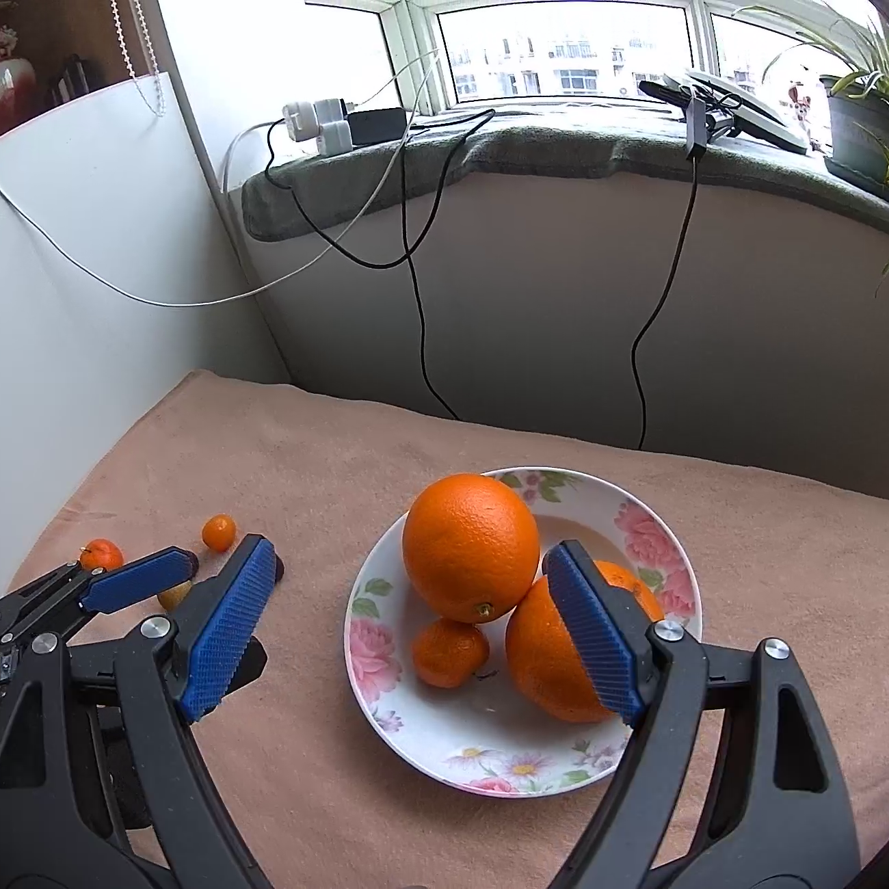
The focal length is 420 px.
* **camera depth of the floral plate:** 0.154m
* **true width of the large orange at x=468, y=535:** 0.062m
* **depth reading for the large orange at x=468, y=535:** 0.168m
* **the large orange at x=468, y=535–the floral plate at x=483, y=739 distance:** 0.101m
